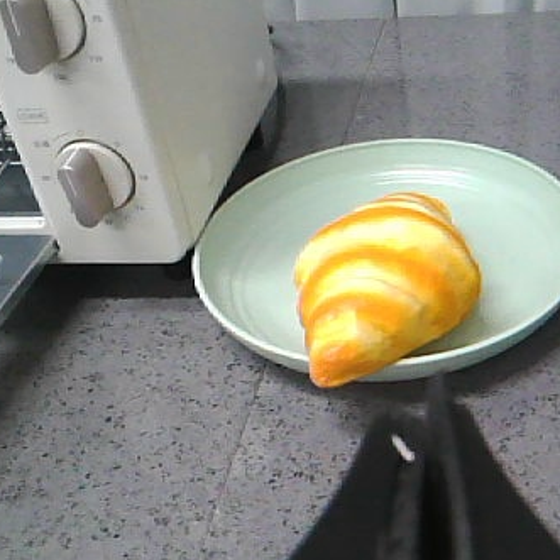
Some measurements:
Input: How wide does the bread measure? (in m) Number only.
Output: 0.078
Input: Compare the plate with the bread: which one is closer to the camera?
Output: bread
